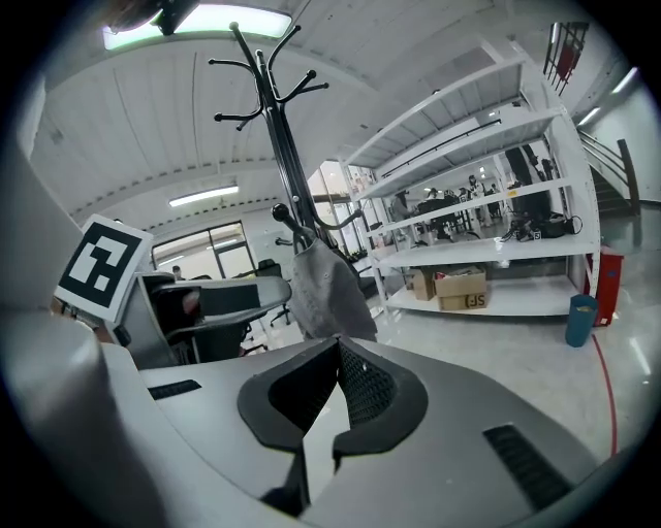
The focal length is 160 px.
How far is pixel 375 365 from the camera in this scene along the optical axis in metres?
0.069

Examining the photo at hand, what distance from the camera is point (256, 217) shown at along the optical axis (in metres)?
3.919

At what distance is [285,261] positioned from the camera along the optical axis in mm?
3985

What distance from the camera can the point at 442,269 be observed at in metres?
1.290

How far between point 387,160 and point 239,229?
387.6cm

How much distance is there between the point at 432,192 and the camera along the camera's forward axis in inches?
54.77

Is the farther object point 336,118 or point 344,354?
point 336,118

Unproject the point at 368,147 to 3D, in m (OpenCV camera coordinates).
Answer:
(0.310, -1.118, 1.300)

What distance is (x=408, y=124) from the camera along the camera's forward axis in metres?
1.008

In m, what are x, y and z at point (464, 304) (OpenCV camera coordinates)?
(1.033, 0.339, 1.031)

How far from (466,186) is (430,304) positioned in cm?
119.4

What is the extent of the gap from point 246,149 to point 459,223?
3.096m

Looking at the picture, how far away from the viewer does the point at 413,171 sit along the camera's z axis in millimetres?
1137

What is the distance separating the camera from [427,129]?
110.6 centimetres

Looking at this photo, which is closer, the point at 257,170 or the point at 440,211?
the point at 440,211

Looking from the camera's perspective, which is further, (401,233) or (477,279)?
(401,233)

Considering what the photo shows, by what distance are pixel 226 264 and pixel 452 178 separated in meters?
4.715

